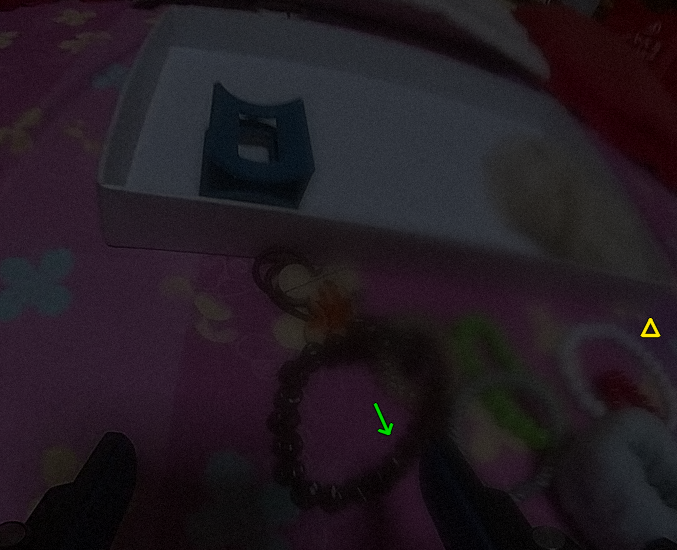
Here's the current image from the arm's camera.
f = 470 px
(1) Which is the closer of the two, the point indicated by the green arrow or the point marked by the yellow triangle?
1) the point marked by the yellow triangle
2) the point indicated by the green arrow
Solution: 2) the point indicated by the green arrow
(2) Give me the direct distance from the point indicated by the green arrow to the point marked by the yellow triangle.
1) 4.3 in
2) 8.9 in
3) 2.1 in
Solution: 2) 8.9 in
